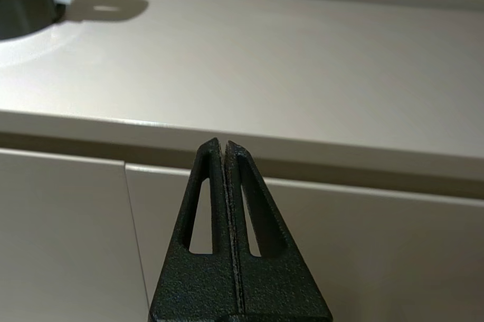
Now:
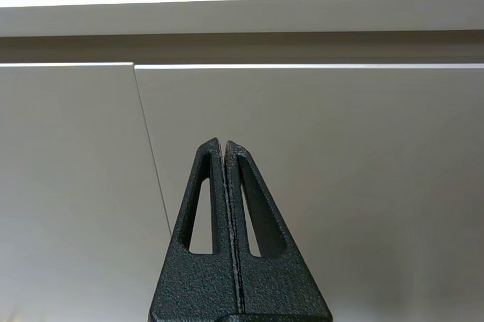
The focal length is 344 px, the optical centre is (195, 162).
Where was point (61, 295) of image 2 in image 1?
out of view
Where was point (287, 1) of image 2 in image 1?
[269, 136]
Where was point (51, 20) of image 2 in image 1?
[49, 122]
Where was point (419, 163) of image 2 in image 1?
[373, 259]
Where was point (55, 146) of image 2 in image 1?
[39, 215]
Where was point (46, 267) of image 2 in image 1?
[17, 304]
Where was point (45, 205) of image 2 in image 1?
[23, 257]
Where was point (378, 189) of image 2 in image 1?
[336, 274]
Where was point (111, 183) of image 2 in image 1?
[91, 248]
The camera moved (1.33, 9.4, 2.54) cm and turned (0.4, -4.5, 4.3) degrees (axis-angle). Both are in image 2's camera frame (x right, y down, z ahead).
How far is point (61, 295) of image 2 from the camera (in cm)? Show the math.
Same point in image 1: out of view, so can't triangulate
Depth: about 67.9 cm
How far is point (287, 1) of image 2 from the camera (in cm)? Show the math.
Same point in image 1: (269, 136)
Lens distortion: small
Without the rotation = (269, 136) rotated by (-0.4, 4.5, -4.3) degrees = (296, 131)
Disparity in y = 131 - 1 = 130 px
Pixels from centre = 131 - 162 = -31 px
Depth = (focal length * move down - pixels from centre * move ahead) / disparity = (344 * 9.4 - (-31) * 2.54) / 130 = (3233.6 - (-78.74)) / 130 = 3312.34 / 130 = 25.5 cm
